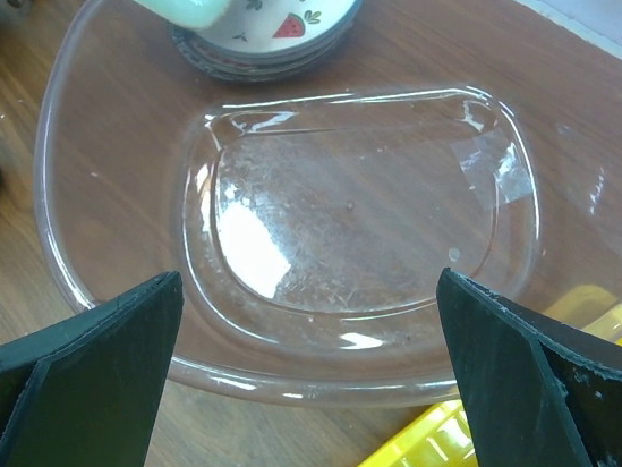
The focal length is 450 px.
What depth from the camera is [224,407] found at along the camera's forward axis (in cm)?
36.8

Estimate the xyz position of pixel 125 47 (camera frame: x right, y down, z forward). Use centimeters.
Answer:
(-15.4, -15.5, 36.5)

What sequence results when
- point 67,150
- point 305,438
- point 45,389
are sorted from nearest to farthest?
1. point 45,389
2. point 67,150
3. point 305,438

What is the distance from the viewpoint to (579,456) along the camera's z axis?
0.232 feet

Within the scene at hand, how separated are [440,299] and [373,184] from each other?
0.289m

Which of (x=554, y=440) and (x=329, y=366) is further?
(x=329, y=366)

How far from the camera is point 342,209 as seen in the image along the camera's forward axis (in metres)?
0.422

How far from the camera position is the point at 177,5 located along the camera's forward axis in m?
0.366

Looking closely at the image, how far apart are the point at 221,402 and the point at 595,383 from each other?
345mm

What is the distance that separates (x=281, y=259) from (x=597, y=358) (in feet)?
1.129

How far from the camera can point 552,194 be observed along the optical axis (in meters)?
0.408

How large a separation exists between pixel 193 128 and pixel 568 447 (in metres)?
0.457

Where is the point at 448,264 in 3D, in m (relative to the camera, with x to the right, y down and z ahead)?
(0.121, 0.027, 0.393)

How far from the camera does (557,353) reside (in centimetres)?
7.9

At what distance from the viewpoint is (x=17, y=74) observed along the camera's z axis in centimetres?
52.5

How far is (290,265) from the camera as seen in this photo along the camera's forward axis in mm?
407

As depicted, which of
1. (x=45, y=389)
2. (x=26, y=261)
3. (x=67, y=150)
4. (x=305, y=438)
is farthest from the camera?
(x=26, y=261)

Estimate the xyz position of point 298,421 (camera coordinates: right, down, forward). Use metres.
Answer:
(-0.010, 0.150, 0.359)

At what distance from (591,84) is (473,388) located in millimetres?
455

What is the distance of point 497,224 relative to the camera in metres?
0.402

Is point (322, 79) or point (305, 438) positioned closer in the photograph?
point (305, 438)

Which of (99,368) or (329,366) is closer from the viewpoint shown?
(99,368)

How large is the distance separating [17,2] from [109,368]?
0.637 metres
